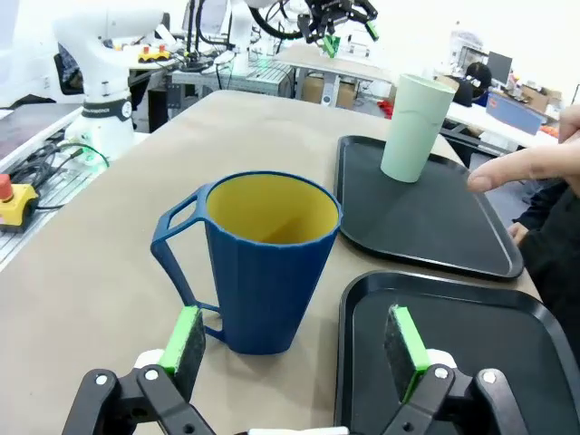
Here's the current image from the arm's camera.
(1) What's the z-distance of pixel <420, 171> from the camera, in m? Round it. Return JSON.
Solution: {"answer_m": 0.49}
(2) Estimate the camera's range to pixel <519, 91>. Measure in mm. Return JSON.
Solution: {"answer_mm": 2864}
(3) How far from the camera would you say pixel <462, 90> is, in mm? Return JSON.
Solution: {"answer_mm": 1237}
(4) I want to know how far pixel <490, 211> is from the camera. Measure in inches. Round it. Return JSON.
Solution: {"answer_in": 18}
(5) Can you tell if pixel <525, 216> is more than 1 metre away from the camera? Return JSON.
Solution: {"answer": false}
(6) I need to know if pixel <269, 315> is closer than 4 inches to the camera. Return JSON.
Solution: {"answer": false}
